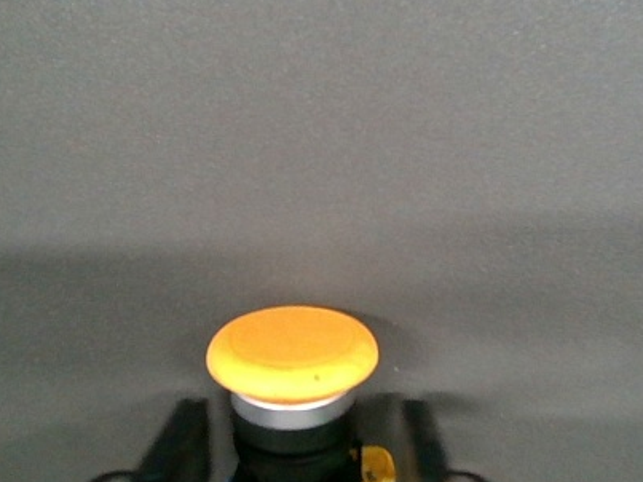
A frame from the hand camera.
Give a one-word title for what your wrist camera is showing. Button
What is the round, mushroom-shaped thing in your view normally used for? Being pressed to trigger something
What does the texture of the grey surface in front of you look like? It looks finely speckled and slightly grainy.
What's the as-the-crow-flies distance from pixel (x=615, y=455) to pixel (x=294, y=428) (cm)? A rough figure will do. 9cm.
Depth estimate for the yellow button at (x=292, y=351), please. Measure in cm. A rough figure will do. 14cm.
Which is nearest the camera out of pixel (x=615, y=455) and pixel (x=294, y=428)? Pixel (x=294, y=428).
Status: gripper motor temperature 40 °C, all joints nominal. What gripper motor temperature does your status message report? 40 °C
